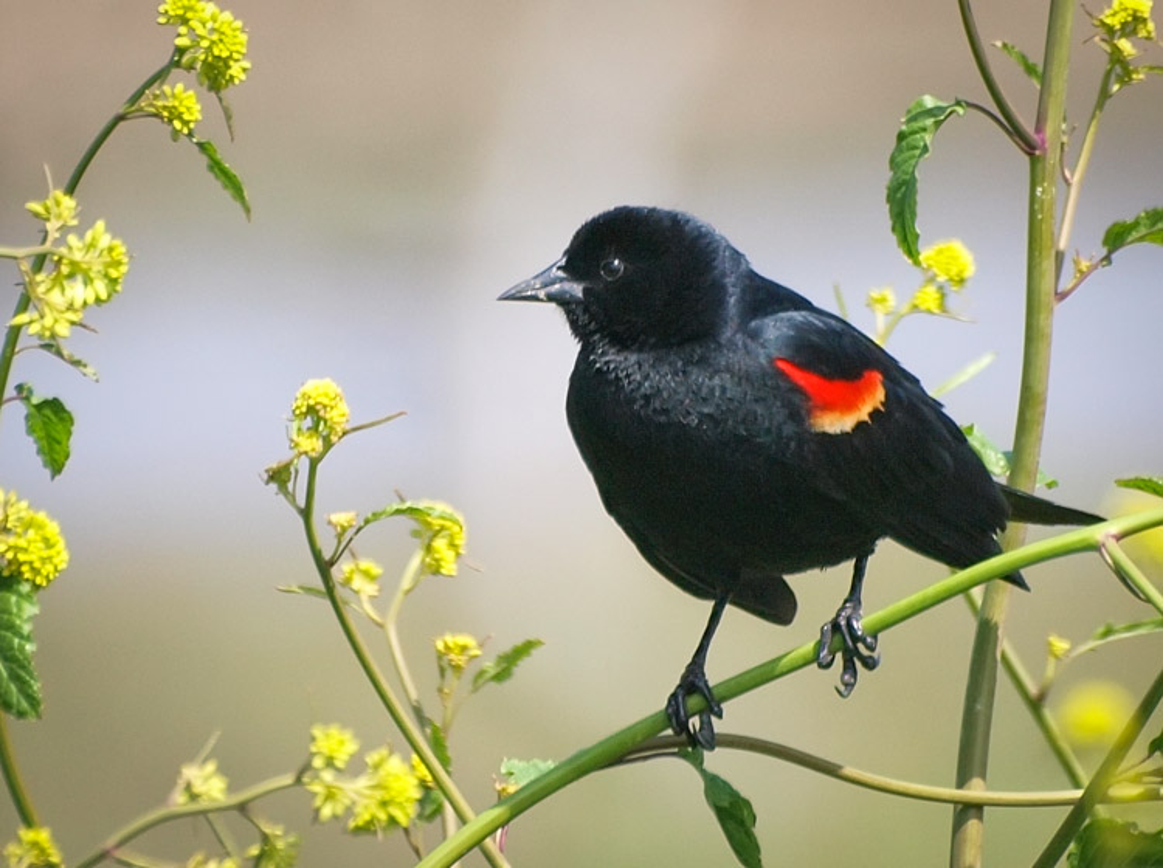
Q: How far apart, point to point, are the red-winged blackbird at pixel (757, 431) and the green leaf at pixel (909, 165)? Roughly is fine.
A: 11 centimeters
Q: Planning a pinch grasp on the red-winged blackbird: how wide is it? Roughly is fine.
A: 8 centimeters
